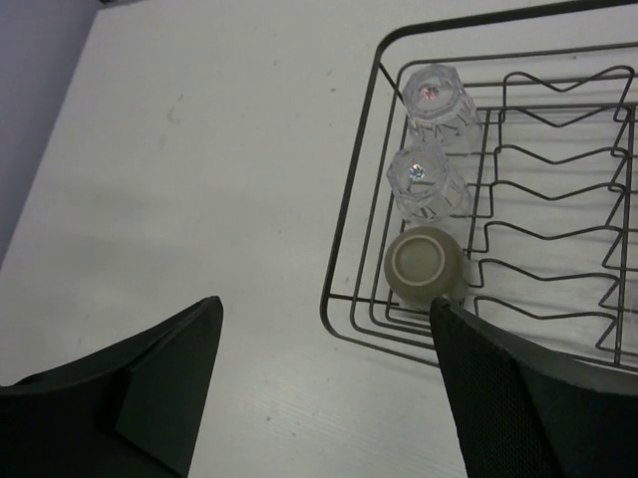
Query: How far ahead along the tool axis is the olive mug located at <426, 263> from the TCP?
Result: 9.4 cm
